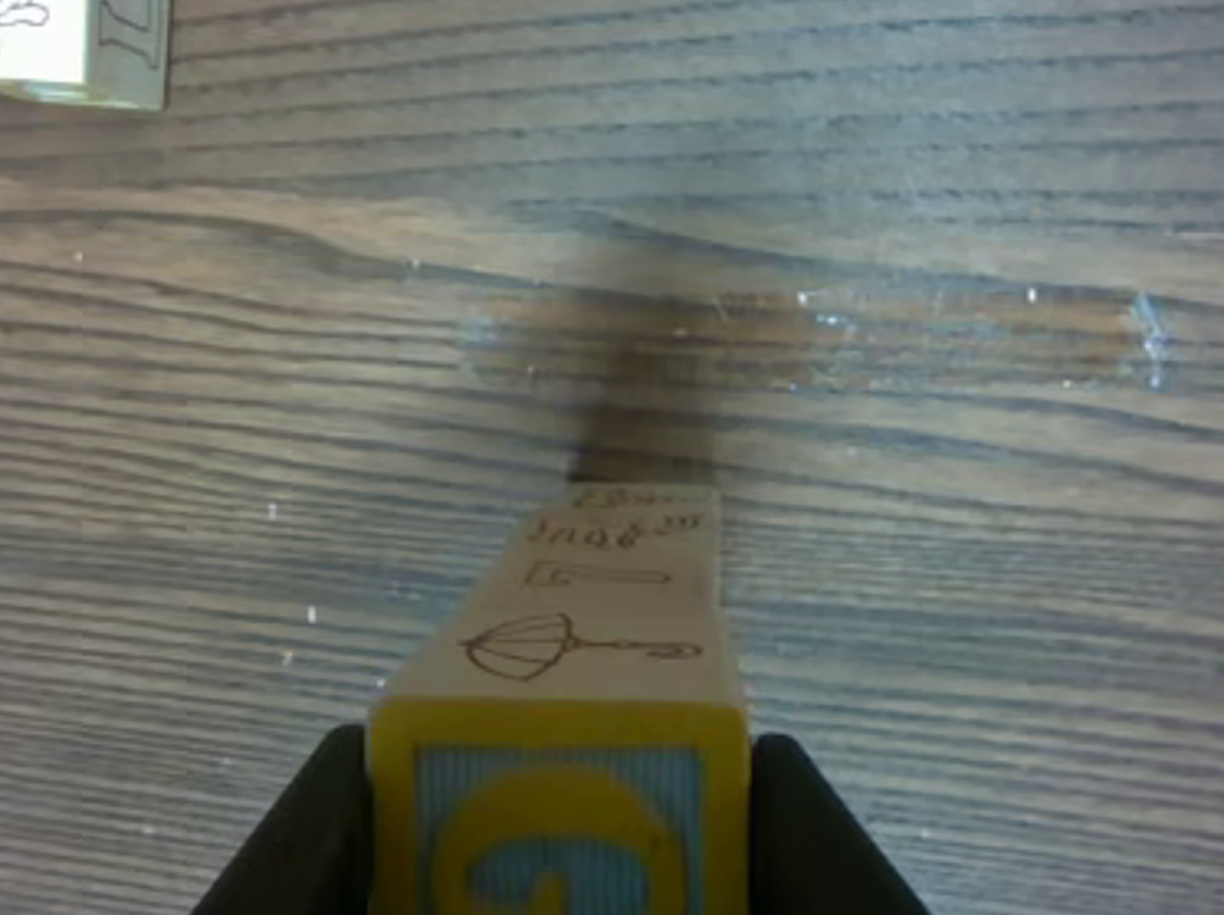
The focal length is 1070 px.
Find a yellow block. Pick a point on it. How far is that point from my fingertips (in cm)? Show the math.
Where the fingertips would meet: pixel (595, 792), depth ≈ 9.5 cm
Yellow block: pixel (559, 762), depth ≈ 8.3 cm
Forward = object depth − fingertip depth = 8.3 − 9.5 = -1.2 cm
Right of the fingertips ≈ -0.3 cm
Down from the fingertips ≈ -0.7 cm
Straight-line distance = √(forward² + right² + down²) = √((-1.2)² + (-0.3)² + (-0.7)²) = 1.4 cm
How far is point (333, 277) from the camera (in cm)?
21.1
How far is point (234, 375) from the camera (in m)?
0.215
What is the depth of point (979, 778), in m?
0.205
